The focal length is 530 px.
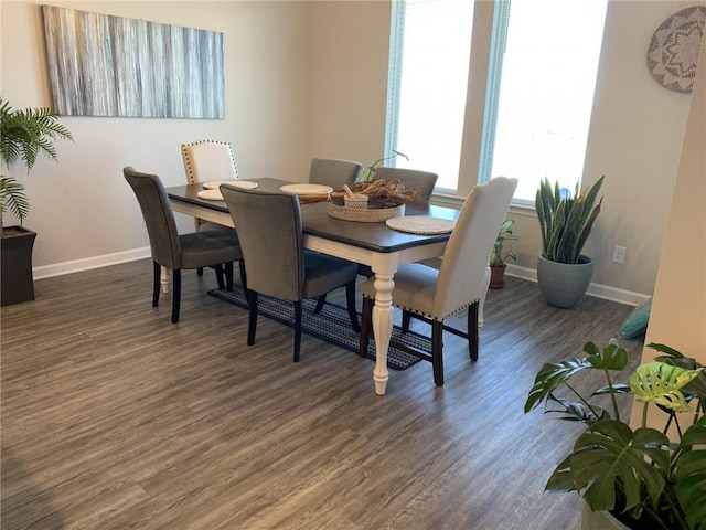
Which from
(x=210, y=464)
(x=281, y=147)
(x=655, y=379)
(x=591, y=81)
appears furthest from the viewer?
(x=281, y=147)

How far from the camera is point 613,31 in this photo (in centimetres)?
362

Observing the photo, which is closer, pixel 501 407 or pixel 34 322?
pixel 501 407

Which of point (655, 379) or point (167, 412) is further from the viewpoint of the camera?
point (167, 412)

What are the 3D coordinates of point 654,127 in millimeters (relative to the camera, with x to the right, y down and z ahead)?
(2040, -929, 3566)

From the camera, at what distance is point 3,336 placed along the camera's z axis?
2947 millimetres

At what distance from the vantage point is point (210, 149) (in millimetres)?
3939

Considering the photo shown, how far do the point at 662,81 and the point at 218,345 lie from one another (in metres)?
3.28

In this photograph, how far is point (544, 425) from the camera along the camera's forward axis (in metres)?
2.29

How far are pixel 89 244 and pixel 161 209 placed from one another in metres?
1.59

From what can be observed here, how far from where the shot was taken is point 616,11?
3586 millimetres

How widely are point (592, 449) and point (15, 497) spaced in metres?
1.80

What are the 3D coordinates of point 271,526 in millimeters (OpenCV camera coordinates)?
(-258, 831, 1680)

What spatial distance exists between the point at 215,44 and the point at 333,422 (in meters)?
3.64

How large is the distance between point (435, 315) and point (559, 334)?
1218 millimetres

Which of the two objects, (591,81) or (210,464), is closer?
(210,464)

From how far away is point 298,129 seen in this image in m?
5.56

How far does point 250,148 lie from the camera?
5.14m

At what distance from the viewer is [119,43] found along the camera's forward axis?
3943 mm

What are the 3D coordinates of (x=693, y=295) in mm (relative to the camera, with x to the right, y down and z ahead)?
(878, 78, 1360)

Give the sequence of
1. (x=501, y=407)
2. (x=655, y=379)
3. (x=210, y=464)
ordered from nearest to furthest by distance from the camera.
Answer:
1. (x=655, y=379)
2. (x=210, y=464)
3. (x=501, y=407)

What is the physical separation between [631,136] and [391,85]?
87.0 inches

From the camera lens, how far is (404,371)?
8.91ft
